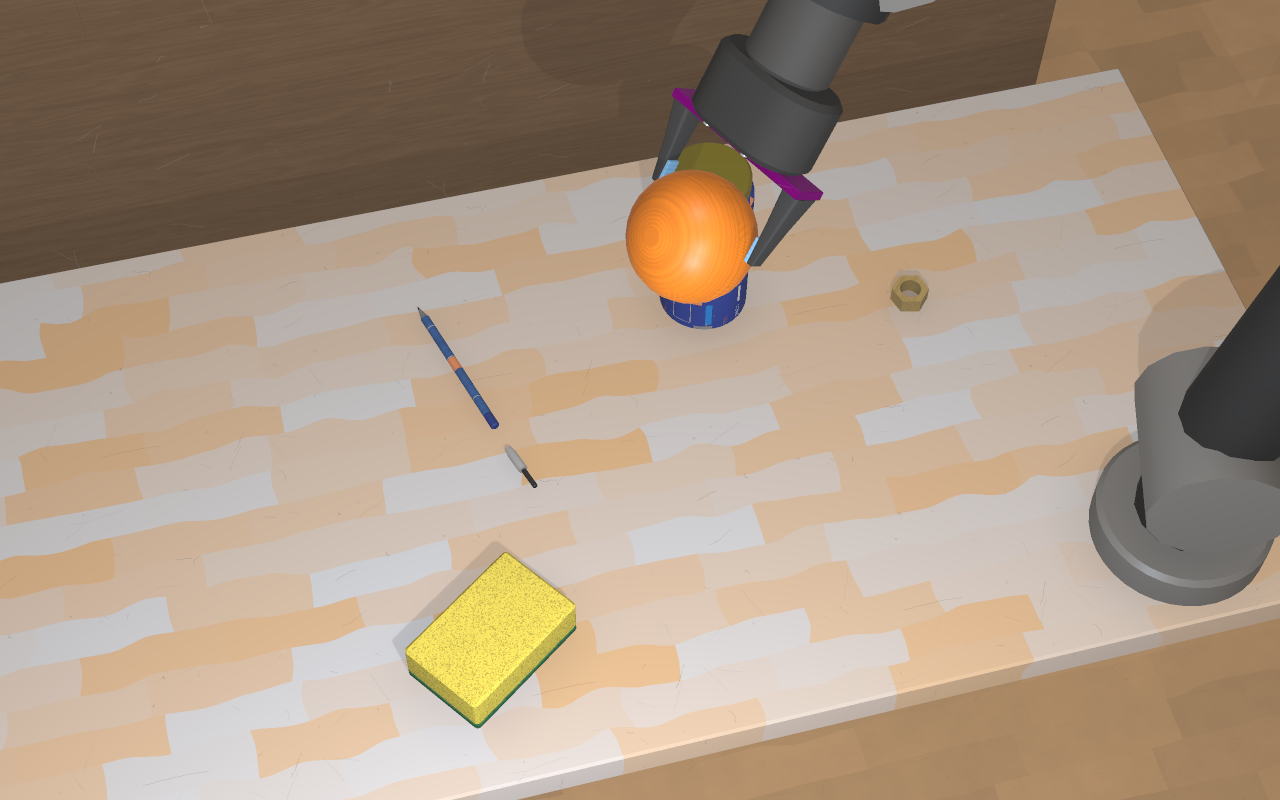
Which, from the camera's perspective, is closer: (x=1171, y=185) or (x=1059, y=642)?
(x=1059, y=642)

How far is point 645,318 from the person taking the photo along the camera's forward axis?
159.5 cm

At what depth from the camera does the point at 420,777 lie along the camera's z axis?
4.514 ft

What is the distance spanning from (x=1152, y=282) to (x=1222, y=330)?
0.068 m

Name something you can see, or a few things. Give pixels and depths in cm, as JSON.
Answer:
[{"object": "nut", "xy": [911, 286], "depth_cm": 160.8}, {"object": "sponge", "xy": [491, 639], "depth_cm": 139.5}]

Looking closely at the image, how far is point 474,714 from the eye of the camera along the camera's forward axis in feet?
4.519

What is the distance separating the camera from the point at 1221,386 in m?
1.311

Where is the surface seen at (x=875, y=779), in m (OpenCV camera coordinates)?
(0.243, 0.392, 2.079)

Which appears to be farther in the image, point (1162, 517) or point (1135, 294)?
point (1135, 294)

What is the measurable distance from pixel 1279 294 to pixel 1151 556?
266mm

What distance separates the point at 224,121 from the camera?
1.736 m

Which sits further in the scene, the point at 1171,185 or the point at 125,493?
the point at 1171,185

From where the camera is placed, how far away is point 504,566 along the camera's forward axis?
142.7cm

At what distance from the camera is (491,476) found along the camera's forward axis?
151.2 centimetres

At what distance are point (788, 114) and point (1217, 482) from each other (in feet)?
1.352

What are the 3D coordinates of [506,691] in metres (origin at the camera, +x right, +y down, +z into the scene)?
(-0.093, 0.202, 1.396)

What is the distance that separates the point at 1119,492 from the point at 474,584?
0.473m

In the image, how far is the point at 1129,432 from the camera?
5.047 ft
